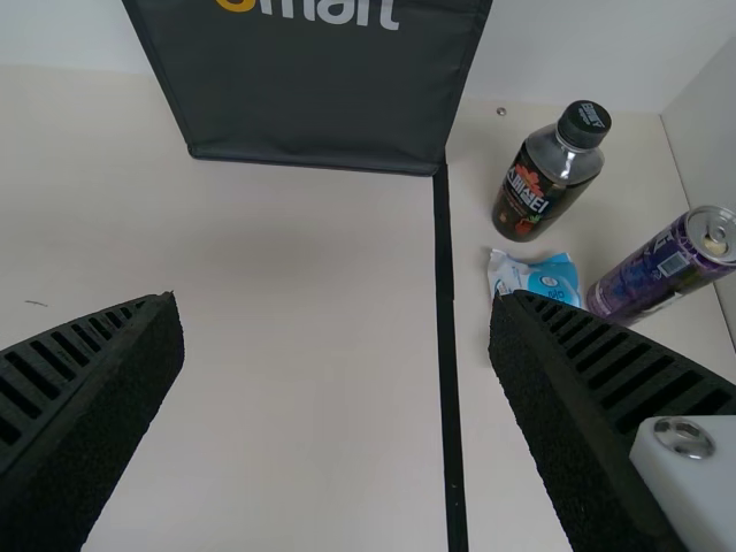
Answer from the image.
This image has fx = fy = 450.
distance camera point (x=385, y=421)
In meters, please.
That's 0.415 m.

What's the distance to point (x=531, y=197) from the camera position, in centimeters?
43.6 cm from the camera.

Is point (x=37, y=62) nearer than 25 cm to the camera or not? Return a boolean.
False

